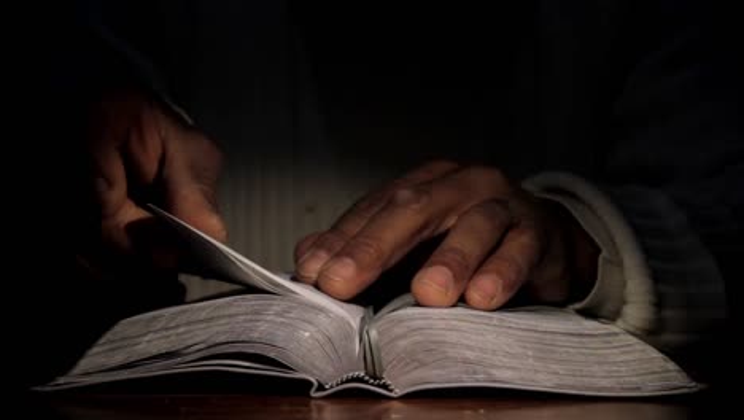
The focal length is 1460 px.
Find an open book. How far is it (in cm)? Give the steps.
Position in the image: (369, 342)
Edge pixels: (45, 385), (698, 385)
Size in the image = 698 - 45 = 653 px
True size ≈ 28.0 cm
Distance from the camera = focal length · true size / size in the image = 1460 · 28.0 / 653 = 62.6 cm
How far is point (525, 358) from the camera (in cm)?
61.9
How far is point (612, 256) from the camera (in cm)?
75.1
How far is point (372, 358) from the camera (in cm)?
63.2
